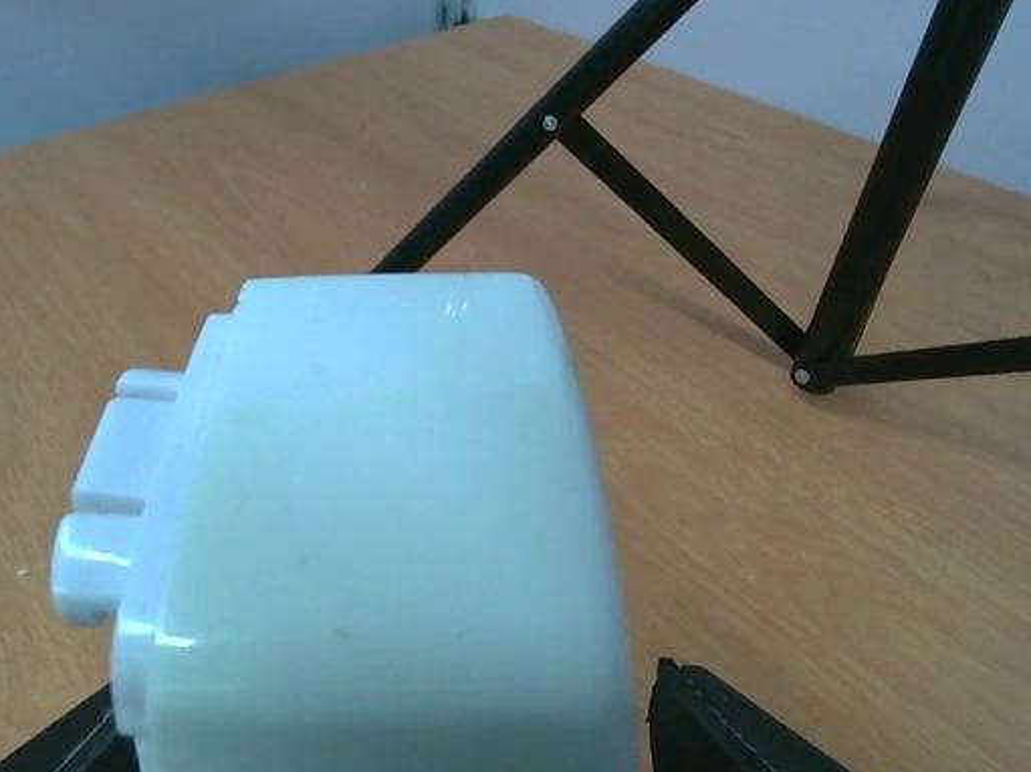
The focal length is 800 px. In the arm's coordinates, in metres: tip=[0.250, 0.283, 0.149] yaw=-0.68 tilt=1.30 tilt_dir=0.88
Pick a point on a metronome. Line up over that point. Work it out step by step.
Metronome: at (380, 597)
Where the gripper would land: (417, 710)
Offset right in the picture ≈ -0.003 m
Offset up in the picture ≈ -0.009 m (as if seen from straight overhead; perspective puts the point's pixel above the landing spot)
Picture right, in the arm's axes = (cos(yaw), sin(yaw)) = (cos(-0.68), sin(-0.68)) = (0.778, -0.629)
Picture up, in the arm's axes = (-sin(yaw), cos(yaw)) = (0.629, 0.778)
Move = offset right × picture right + offset up × picture up = -0.003 × (0.778, -0.629) + (-0.009) × (0.629, 0.778) = (-0.008, -0.005) m
Target = tip + move = (0.250, 0.283) + (-0.008, -0.005) = (0.242, 0.278) m
Distance to move = √((-0.008)² + (-0.005)²) = 0.009 m
Lined up before the move (within 0.02 m)? 0.009 < 0.02, so yes
